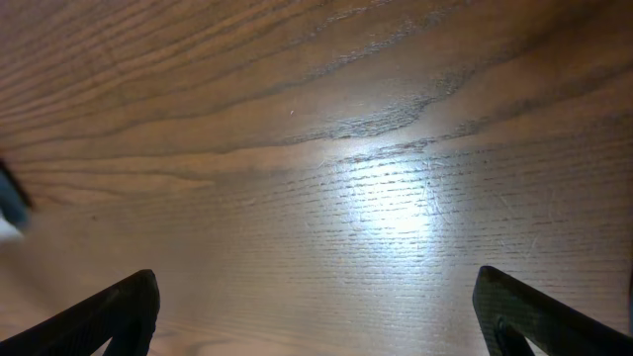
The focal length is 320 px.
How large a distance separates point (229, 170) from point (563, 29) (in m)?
0.179

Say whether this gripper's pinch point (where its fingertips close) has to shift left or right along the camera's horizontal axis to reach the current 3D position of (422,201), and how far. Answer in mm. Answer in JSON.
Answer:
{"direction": "right", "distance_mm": 59}

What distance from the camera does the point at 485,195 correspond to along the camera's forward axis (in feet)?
0.519

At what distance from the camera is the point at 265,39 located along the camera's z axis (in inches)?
6.13

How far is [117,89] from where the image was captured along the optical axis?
206mm

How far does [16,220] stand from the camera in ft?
1.175

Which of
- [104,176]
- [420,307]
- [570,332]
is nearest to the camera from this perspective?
[570,332]

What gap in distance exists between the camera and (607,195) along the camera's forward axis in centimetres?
13.9

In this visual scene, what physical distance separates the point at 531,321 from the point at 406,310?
159 mm

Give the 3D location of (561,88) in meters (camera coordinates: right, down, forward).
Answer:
(0.098, -0.035, 0.125)

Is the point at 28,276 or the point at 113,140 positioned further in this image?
the point at 28,276

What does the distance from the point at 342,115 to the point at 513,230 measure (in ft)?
0.345

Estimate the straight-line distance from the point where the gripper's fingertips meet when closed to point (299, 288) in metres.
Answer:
0.160

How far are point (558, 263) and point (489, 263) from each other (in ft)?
0.104

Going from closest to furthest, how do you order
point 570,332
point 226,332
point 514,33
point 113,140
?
point 570,332 → point 514,33 → point 113,140 → point 226,332

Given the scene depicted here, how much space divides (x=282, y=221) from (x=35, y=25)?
7.90 inches

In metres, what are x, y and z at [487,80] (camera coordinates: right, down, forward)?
(0.072, -0.040, 0.133)

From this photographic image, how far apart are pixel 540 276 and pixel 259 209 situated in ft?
0.550

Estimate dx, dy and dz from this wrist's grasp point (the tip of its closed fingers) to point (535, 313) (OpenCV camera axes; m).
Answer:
(0.049, -0.005, -0.025)

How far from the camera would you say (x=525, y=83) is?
12.9cm

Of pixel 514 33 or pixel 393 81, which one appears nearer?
pixel 514 33

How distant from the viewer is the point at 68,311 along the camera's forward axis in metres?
0.068

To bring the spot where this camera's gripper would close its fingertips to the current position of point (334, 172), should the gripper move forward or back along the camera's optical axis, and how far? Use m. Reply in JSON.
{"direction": "forward", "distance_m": 0.087}

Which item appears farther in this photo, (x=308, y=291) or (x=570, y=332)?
(x=308, y=291)

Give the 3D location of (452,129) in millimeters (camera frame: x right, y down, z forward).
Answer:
(64, -22, 147)

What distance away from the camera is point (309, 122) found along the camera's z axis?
171 millimetres

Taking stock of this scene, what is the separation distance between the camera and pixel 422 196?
0.559ft
